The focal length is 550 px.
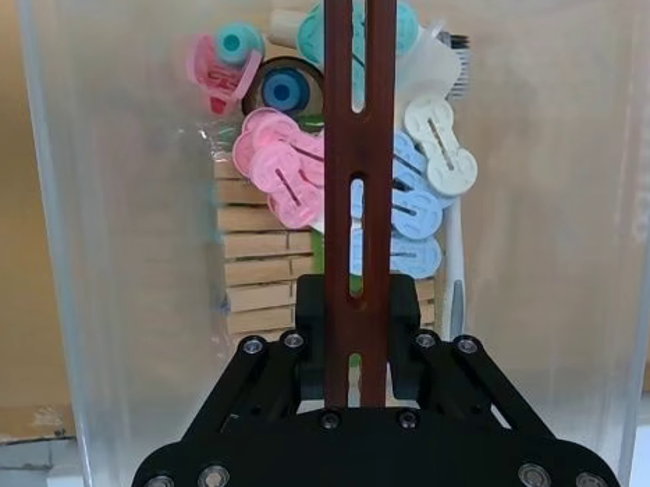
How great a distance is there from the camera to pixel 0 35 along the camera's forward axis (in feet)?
1.072

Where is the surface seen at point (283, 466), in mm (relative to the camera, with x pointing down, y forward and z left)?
(46, 112, 9)

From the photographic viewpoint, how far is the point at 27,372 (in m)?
0.381

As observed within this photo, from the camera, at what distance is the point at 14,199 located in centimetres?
35.2

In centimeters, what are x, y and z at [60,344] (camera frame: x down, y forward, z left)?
(7.1, 38.3, 18.7)

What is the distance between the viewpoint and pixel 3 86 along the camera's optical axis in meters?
0.334

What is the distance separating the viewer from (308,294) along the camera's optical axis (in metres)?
0.167

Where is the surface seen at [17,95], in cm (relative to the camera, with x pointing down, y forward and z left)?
(-9.3, 33.6, 19.3)

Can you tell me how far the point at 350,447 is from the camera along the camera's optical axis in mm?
116

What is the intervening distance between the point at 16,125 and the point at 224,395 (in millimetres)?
286

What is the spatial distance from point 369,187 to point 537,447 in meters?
0.079

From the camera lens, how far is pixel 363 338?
0.167 meters

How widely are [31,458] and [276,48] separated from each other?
927 millimetres

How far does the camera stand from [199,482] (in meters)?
0.109

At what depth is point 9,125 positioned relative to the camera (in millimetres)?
340

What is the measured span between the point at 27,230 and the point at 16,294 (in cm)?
4.6
